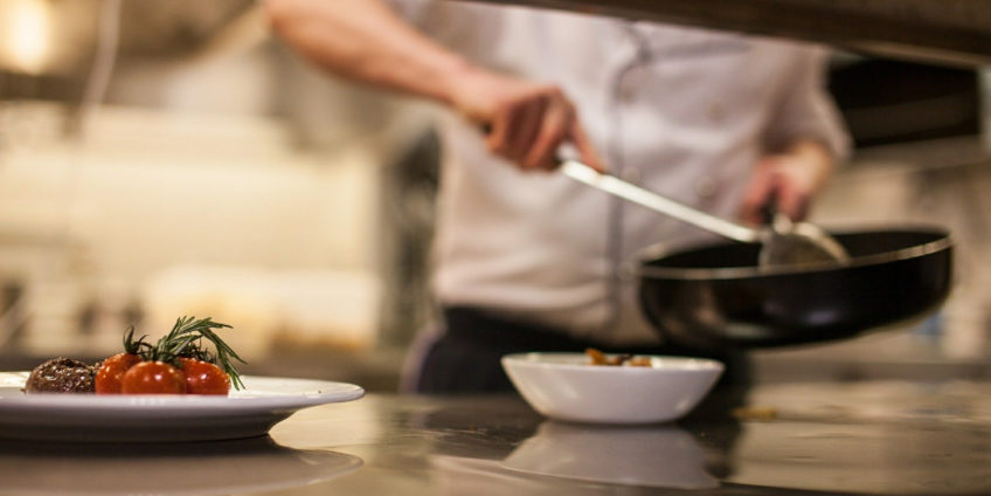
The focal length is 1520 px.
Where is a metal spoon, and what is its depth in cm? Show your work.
Position in the image: (771, 236)
Edges: (561, 171), (846, 260)
Span in the image = √((846 − 561)² + (260 − 171)²) = 299 px
Real span ≈ 27.0 cm
Distance = focal length × real span / span in the image = 1520 × 27.0 / 299 = 137.3 cm
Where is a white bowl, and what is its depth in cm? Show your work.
Position in the image: (610, 386)
Edges: (510, 379), (711, 388)
Span in the image = √((711 − 510)² + (388 − 379)²) = 201 px
Real span ≈ 15.2 cm
Distance = focal length × real span / span in the image = 1520 × 15.2 / 201 = 114.9 cm
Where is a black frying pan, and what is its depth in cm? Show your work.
Position in the image: (795, 293)
Edges: (643, 307), (951, 271)
Span in the image = √((951 − 643)² + (307 − 271)²) = 310 px
Real span ≈ 25.7 cm
Distance = focal length × real span / span in the image = 1520 × 25.7 / 310 = 126.0 cm
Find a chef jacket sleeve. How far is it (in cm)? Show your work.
Position in the image: (808, 107)
Edges: (802, 46), (811, 139)
Span in the image = √((811 − 802)² + (139 − 46)²) = 93 px
Real span ≈ 11.2 cm
Distance = focal length × real span / span in the image = 1520 × 11.2 / 93 = 183.1 cm
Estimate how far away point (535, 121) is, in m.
1.306
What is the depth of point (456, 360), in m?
1.618
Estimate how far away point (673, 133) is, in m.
1.672
